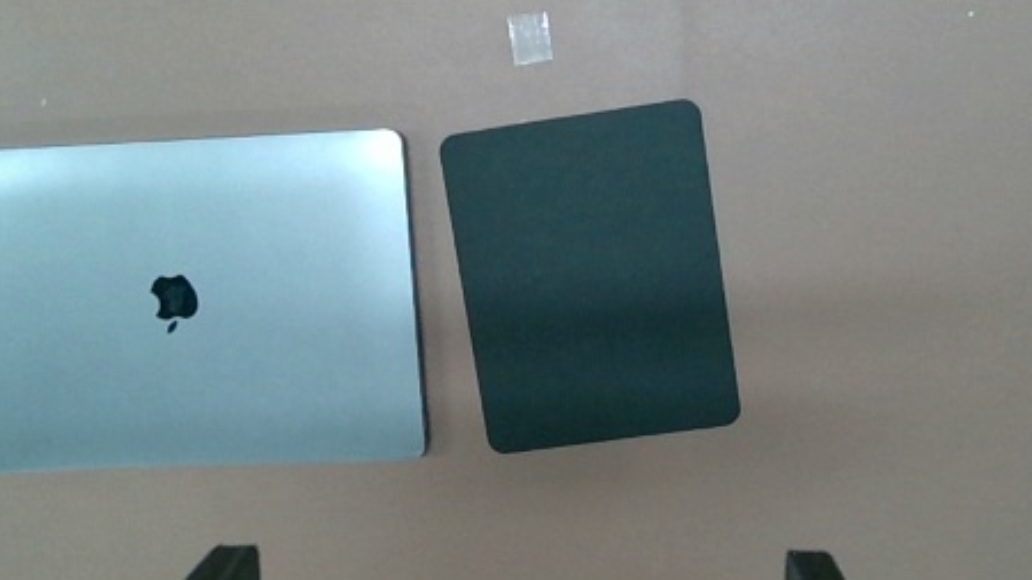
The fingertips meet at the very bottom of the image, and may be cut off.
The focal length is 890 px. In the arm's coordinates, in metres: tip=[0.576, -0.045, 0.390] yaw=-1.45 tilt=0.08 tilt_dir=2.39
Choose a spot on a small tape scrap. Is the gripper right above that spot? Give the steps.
Small tape scrap: pixel (528, 37)
Where the gripper would land: (605, 244)
Gap right in the image ≈ -0.046 m
Gap up in the image ≈ 0.128 m
Image right, in the arm's axes = (cos(yaw), sin(yaw)) = (cos(-1.45), sin(-1.45)) = (0.121, -0.993)
Image up, in the arm's axes = (-sin(yaw), cos(yaw)) = (0.993, 0.121)
Move = gap right · image right + gap up · image up = -0.046 · (0.121, -0.993) + 0.128 · (0.993, 0.121) = (0.122, 0.061) m
New position = tip + move = (0.576, -0.045) + (0.122, 0.061) = (0.698, 0.016) m
Distance to move = √(0.122² + 0.061²) = 0.136 m
Lined up (within 0.02 m)? 0.136 ≥ 0.02, so no
